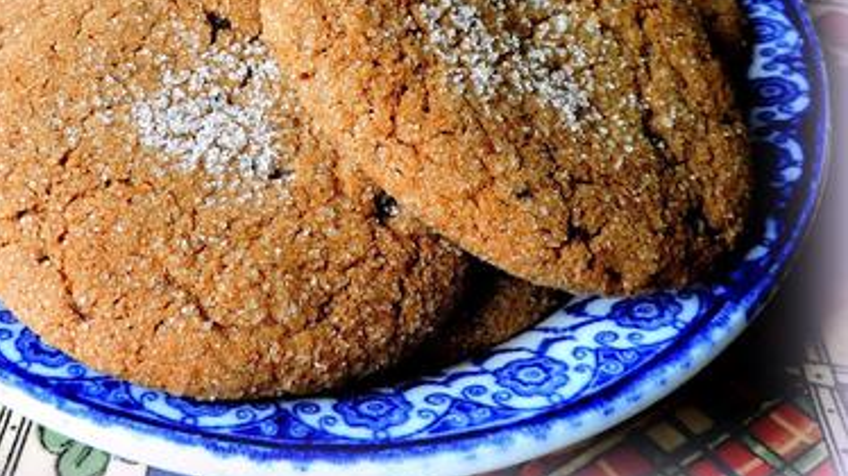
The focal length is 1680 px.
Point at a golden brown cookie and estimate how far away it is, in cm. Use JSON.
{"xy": [175, 187], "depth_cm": 31.4}
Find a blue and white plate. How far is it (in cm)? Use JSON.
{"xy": [343, 427], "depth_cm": 29.9}
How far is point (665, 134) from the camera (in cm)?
33.7
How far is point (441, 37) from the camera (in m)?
0.320
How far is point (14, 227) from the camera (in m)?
0.316
